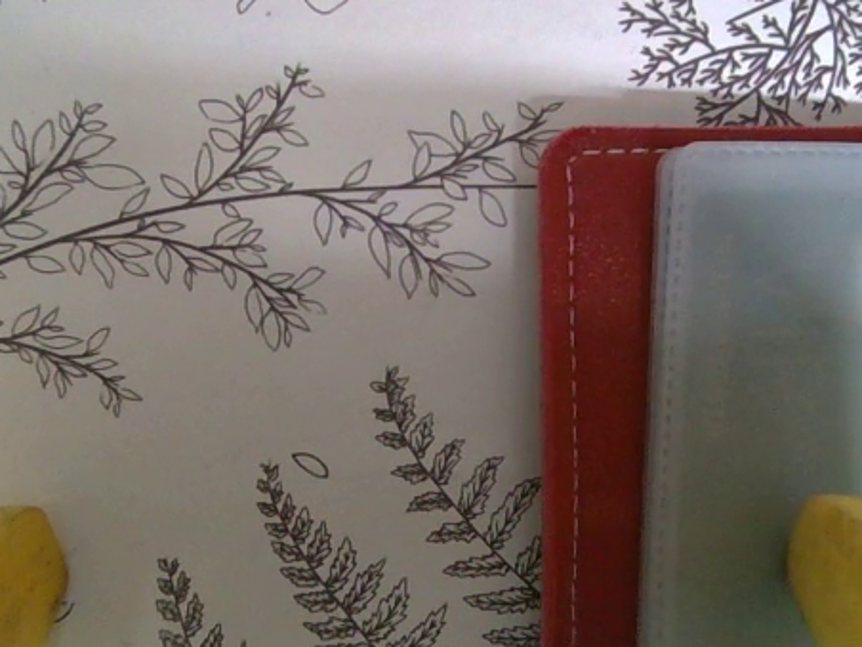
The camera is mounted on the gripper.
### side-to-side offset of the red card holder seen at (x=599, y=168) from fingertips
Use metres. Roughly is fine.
About 0.02 m to the right, I think.

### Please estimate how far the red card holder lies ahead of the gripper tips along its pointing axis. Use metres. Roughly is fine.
Roughly 0.02 m.

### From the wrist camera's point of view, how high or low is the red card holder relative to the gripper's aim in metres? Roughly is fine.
0.04 m up in the tool frame.

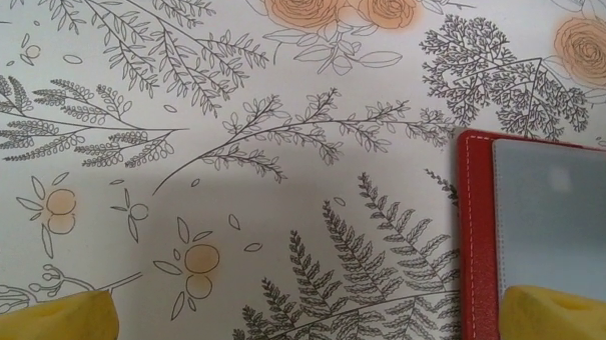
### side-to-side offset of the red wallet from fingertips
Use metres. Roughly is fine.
About 0.07 m to the right, I think.

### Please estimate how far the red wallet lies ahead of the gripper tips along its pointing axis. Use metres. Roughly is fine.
Roughly 0.04 m.

